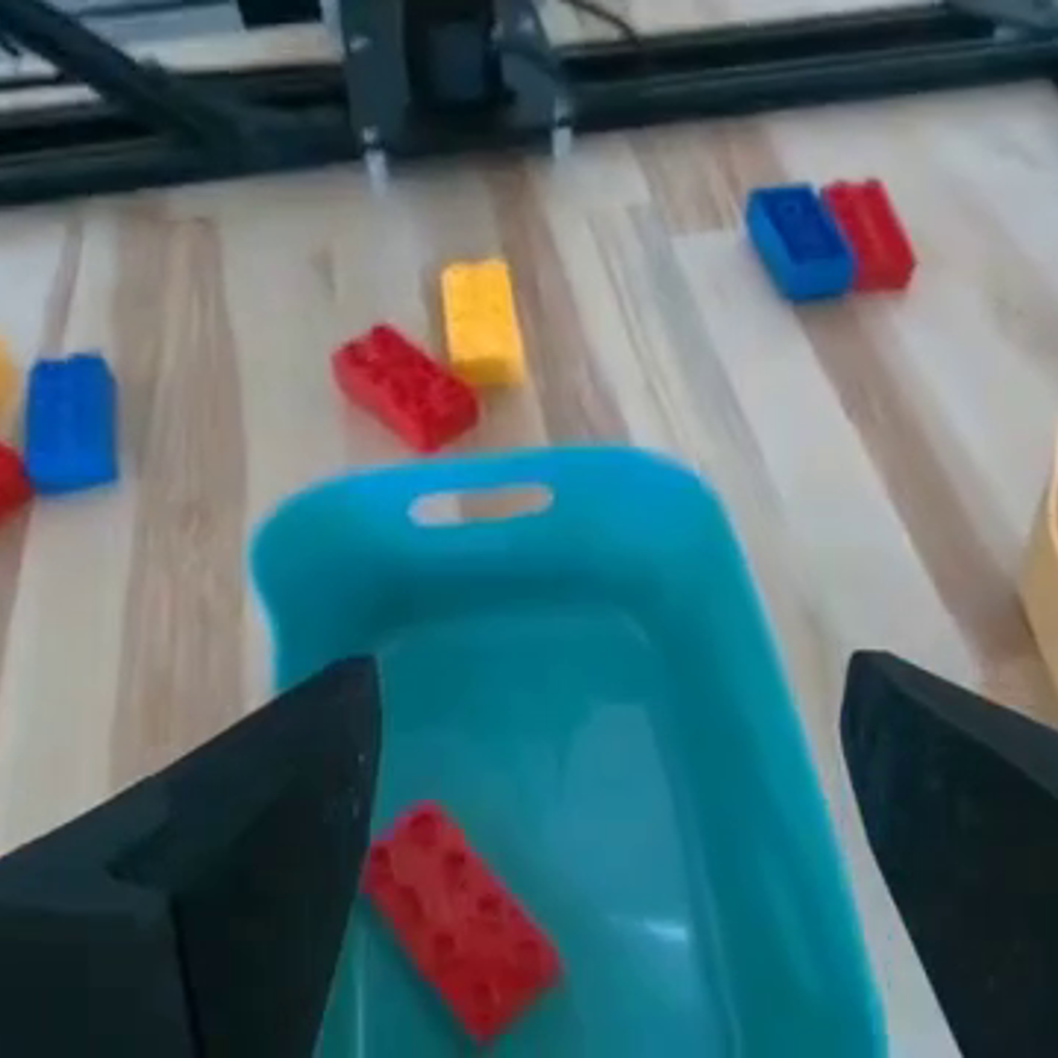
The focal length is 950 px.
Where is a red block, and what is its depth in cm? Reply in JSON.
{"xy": [483, 953], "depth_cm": 26.8}
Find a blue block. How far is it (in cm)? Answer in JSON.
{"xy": [794, 233], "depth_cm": 46.2}
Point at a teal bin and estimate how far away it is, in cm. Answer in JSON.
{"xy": [559, 621], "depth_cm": 34.7}
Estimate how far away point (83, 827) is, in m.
0.066
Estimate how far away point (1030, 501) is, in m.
0.386
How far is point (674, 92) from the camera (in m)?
0.553
